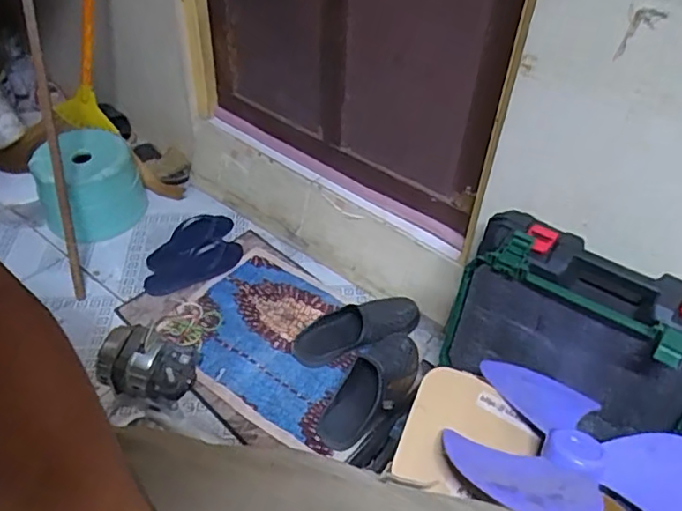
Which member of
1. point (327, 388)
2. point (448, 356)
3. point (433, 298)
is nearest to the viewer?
point (448, 356)

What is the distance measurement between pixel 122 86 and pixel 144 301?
65.9 cm

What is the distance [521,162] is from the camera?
102.9cm

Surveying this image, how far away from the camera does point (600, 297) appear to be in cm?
92.8

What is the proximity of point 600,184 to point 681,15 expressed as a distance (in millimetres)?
284

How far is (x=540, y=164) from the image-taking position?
39.27 inches

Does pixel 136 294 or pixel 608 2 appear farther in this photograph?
pixel 136 294

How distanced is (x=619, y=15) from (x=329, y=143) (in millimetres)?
701

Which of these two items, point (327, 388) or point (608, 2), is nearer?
point (608, 2)

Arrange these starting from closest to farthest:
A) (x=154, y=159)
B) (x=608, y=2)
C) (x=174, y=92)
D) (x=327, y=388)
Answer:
1. (x=608, y=2)
2. (x=327, y=388)
3. (x=174, y=92)
4. (x=154, y=159)

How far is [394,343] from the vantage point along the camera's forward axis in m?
1.197

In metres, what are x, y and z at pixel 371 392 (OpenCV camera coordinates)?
(0.058, 0.258, 1.106)

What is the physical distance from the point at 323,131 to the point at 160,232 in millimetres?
498

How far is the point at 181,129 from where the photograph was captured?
152.7cm

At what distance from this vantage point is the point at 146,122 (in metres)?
1.615

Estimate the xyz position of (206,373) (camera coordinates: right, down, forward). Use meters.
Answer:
(-0.267, 0.233, 1.162)

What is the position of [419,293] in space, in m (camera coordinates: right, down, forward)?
(0.174, 0.085, 1.303)

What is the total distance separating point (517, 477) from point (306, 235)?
33.56 inches

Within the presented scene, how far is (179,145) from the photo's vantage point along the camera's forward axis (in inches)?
61.68

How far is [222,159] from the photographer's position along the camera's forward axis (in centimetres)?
149.7

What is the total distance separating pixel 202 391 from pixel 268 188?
0.543 meters

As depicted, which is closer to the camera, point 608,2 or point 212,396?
point 608,2

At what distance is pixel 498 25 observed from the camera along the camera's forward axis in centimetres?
95.4
